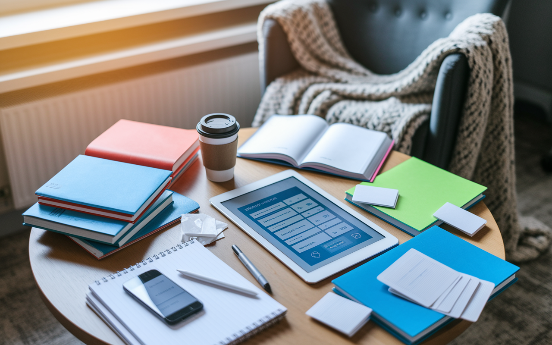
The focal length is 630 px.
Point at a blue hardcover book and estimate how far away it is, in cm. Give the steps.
Location: (91, 221)
Opposite edges: (23, 224), (171, 201)
Apparent size = sqrt((171 - 23)**2 + (224 - 201)**2) = 150 px
Physical size ~ 18.2 cm
Distance = focal length * physical size / apparent size = 630 * 18.2 / 150 = 76.4 cm
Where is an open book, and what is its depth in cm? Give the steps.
Location: (319, 145)
Opposite edges: (249, 138), (387, 155)
Apparent size = sqrt((387 - 249)**2 + (155 - 138)**2) = 139 px
Physical size ~ 21.5 cm
Distance = focal length * physical size / apparent size = 630 * 21.5 / 139 = 97.4 cm
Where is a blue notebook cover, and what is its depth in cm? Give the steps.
Location: (434, 249)
Opposite edges: (346, 296), (519, 268)
Apparent size = sqrt((519 - 346)**2 + (296 - 268)**2) = 175 px
Physical size ~ 19.9 cm
Distance = focal length * physical size / apparent size = 630 * 19.9 / 175 = 71.6 cm
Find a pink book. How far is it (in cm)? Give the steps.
Location: (146, 145)
Opposite edges: (91, 142), (198, 147)
Apparent size = sqrt((198 - 91)**2 + (147 - 142)**2) = 107 px
Physical size ~ 15.6 cm
Distance = focal length * physical size / apparent size = 630 * 15.6 / 107 = 91.9 cm
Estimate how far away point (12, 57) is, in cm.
126.3
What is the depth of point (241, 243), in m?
0.792
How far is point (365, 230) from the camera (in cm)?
81.1
